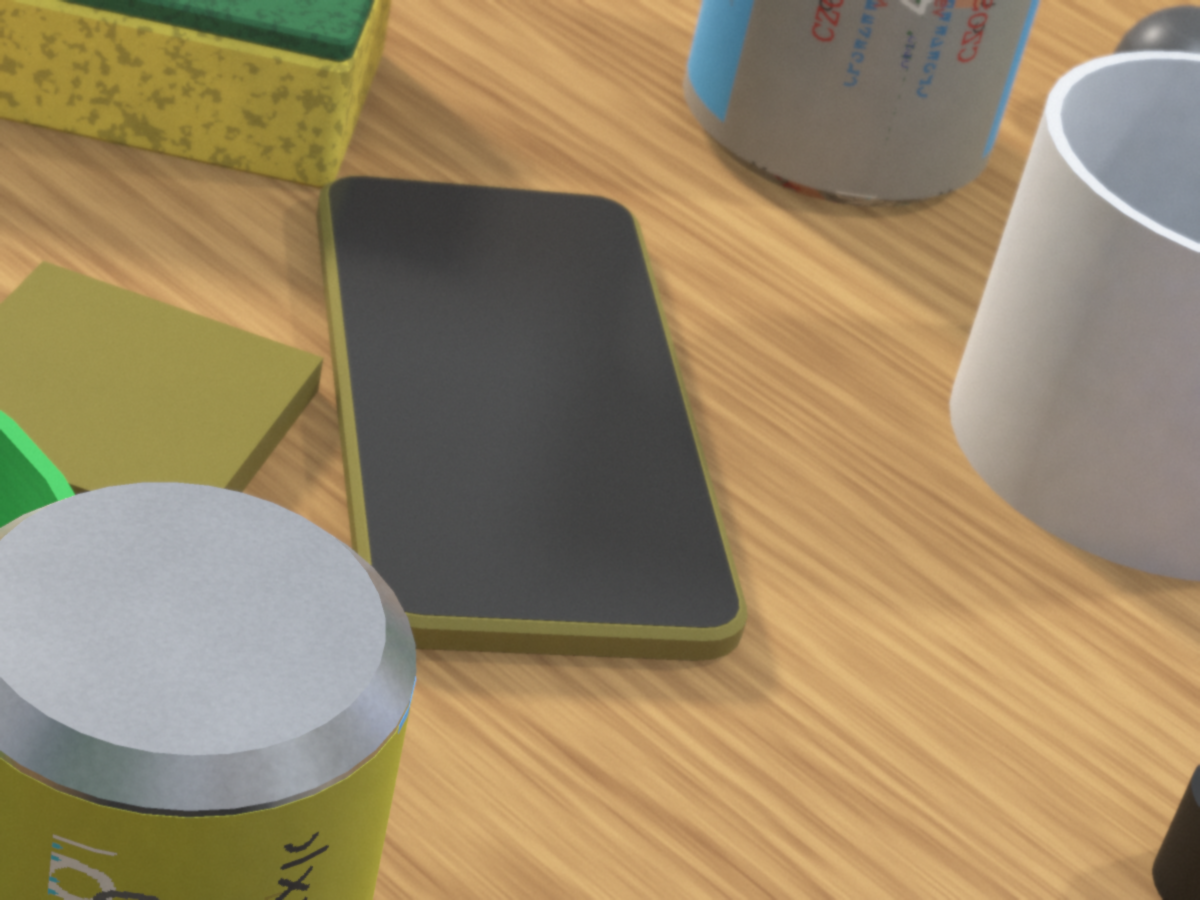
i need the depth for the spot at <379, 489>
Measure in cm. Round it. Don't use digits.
fifty-two centimetres
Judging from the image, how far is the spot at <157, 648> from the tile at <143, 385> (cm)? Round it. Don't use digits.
twenty-five centimetres
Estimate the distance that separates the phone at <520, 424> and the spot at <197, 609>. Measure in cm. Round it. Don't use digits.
twenty-five centimetres
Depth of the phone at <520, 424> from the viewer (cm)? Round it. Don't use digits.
fifty-four centimetres
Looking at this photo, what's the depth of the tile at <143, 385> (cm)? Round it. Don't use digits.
fifty-three centimetres
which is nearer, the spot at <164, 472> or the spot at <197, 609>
the spot at <197, 609>
